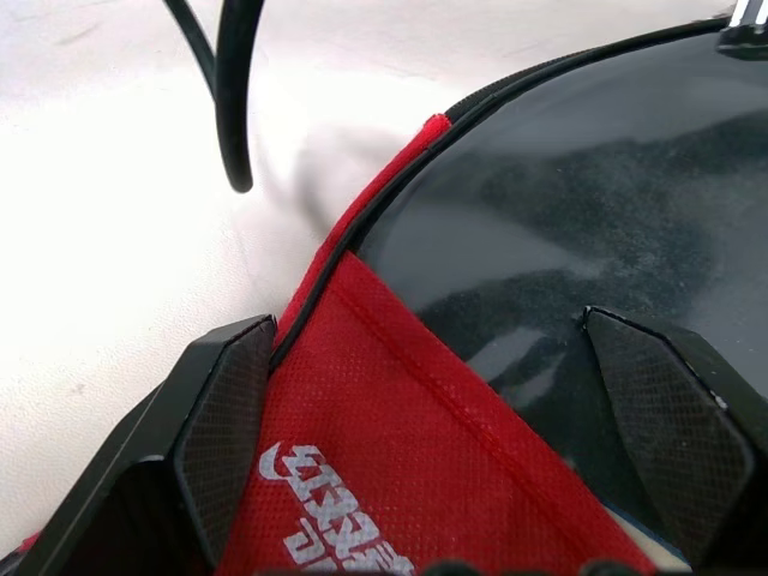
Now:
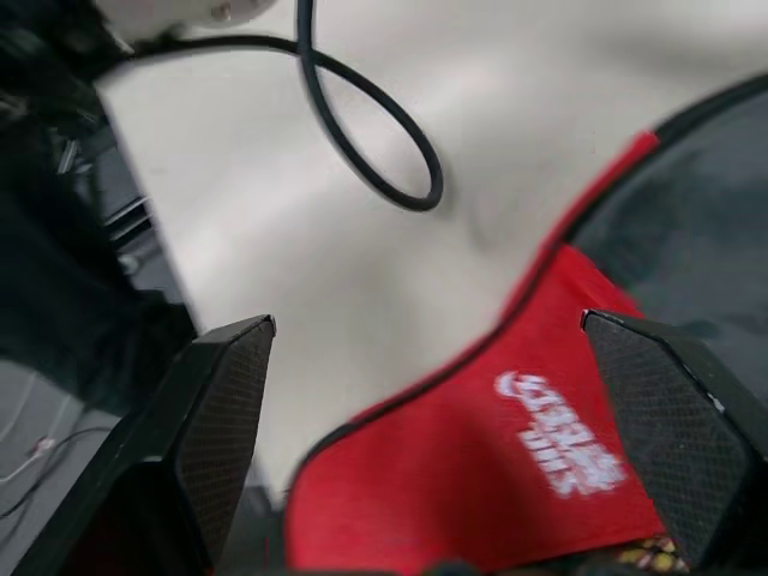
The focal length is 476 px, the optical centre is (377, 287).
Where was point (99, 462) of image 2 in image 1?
on the gripper
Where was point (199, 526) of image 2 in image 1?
on the gripper
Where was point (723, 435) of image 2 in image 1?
on the gripper
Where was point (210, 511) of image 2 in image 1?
on the gripper
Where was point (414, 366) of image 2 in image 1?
hidden
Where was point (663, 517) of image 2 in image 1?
on the gripper
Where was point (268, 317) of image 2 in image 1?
on the gripper
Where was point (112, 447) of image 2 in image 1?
on the gripper
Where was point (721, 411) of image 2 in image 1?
on the gripper
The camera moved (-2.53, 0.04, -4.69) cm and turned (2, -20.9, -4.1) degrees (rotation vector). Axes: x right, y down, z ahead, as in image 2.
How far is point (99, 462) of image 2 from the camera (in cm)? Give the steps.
Same point in image 1: it moves with the camera, so can't triangulate
Estimated depth ~ 6.0 cm
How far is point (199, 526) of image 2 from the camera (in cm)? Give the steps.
Same point in image 1: it moves with the camera, so can't triangulate
Estimated depth ~ 6.3 cm
